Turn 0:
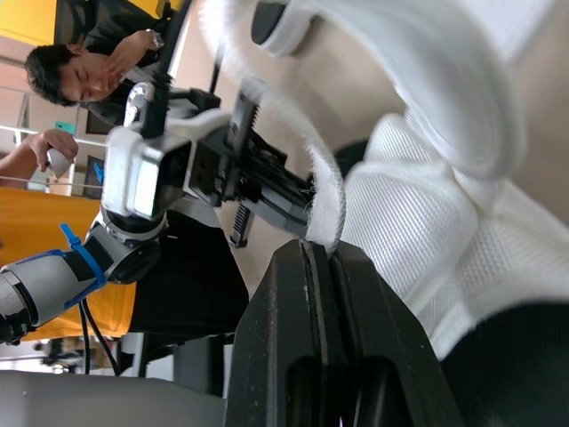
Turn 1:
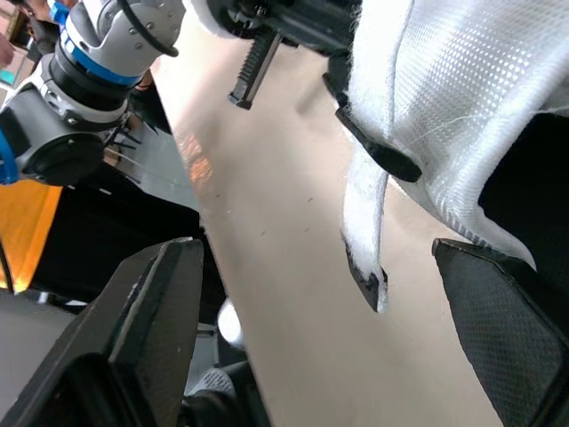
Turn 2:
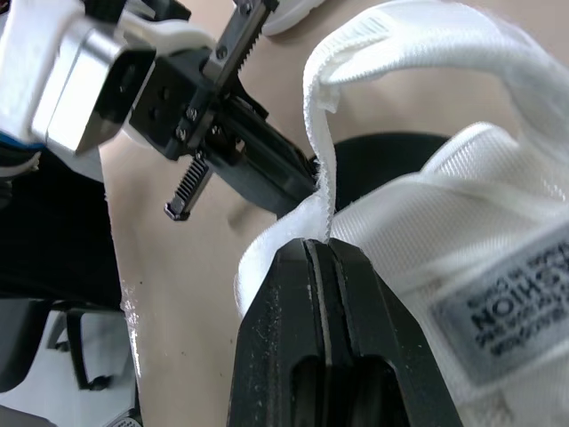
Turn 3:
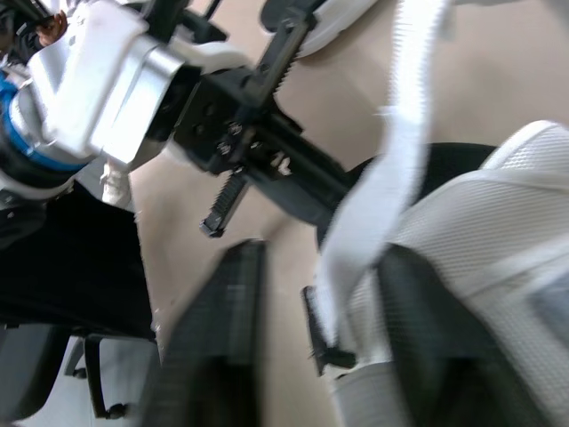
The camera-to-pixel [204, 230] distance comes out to 8 inches.
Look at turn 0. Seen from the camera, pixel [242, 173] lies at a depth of 9 inches.
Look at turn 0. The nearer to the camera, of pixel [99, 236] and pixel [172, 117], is pixel [172, 117].
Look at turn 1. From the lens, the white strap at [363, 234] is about 4 inches away.
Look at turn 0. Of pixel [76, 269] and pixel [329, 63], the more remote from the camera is pixel [76, 269].
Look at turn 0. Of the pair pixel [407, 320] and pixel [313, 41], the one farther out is pixel [313, 41].
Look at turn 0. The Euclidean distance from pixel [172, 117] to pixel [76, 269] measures 8 inches.
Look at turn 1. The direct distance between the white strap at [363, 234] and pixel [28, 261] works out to 28 inches.
